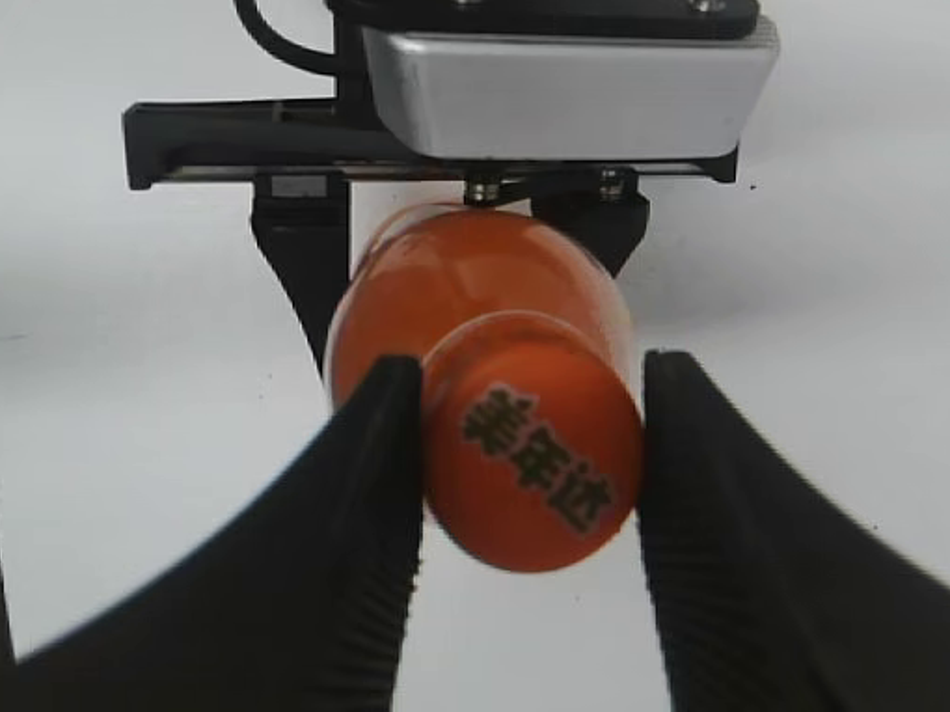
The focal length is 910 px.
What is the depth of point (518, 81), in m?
0.153
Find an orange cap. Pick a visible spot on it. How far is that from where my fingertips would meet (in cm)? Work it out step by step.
Where the fingertips would meet: pixel (535, 423), depth ≈ 12.1 cm
Orange cap: pixel (533, 431), depth ≈ 11.1 cm
Ahead = object depth − fingertip depth = 11.1 − 12.1 = -1.0 cm
Right of the fingertips ≈ 0.0 cm
Down from the fingertips ≈ -0.1 cm
Total distance = √(ahead² + right² + down²) = √((-1.0)² + 0.0² + (-0.1)²) = 1.0 cm
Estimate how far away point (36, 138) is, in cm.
33.3
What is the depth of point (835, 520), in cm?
8.1
